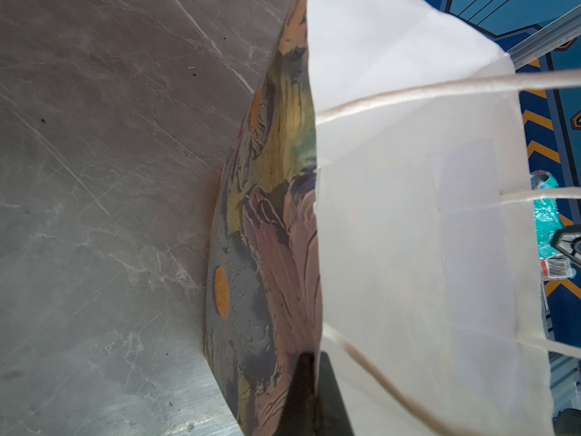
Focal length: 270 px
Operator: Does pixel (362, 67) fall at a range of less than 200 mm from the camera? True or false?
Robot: true
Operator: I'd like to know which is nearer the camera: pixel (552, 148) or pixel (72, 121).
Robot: pixel (72, 121)
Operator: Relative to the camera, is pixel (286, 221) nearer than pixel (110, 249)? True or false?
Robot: true
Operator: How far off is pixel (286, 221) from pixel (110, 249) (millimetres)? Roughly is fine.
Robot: 277
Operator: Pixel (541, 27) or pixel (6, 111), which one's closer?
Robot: pixel (6, 111)
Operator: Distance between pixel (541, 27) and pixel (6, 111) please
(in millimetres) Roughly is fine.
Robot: 1017
